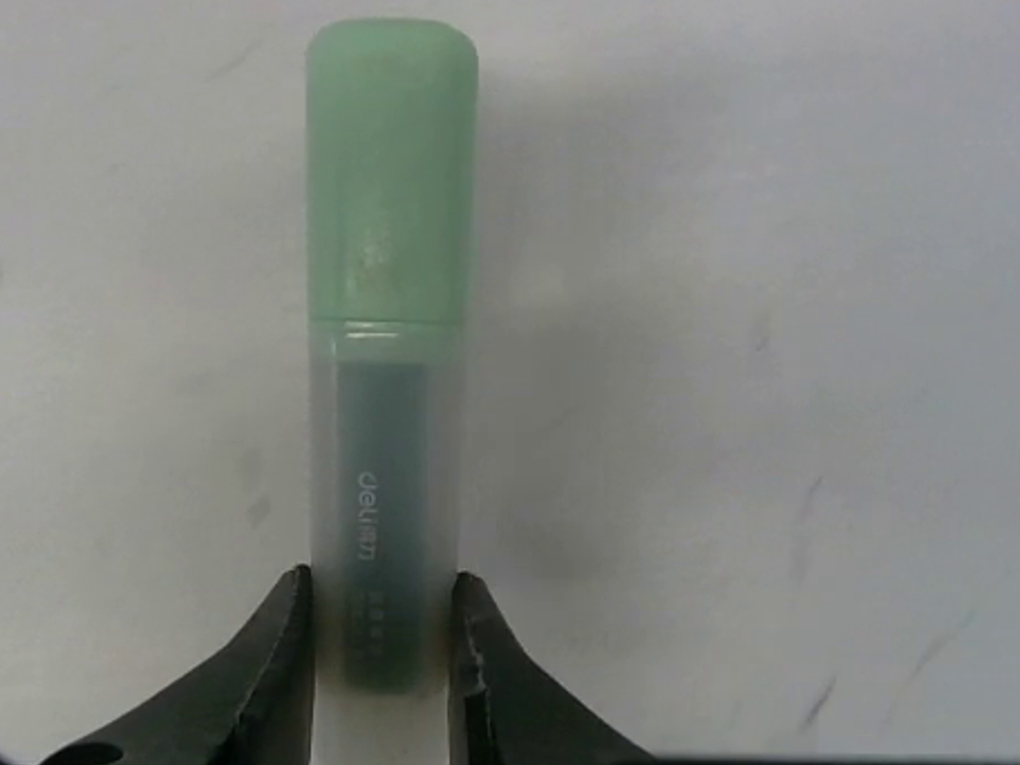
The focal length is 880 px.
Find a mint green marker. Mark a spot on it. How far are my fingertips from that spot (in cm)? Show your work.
Where the fingertips would meet: at (388, 596), depth ≈ 14.9 cm
Mint green marker: at (392, 83), depth ≈ 11.5 cm
Ahead = object depth − fingertip depth = 11.5 − 14.9 = -3.4 cm
Right of the fingertips ≈ 0.2 cm
Down from the fingertips ≈ -7.1 cm
Total distance = √(ahead² + right² + down²) = √((-3.4)² + 0.2² + (-7.1)²) = 7.9 cm
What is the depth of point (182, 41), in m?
0.171
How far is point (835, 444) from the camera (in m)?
0.173
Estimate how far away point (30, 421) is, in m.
0.199
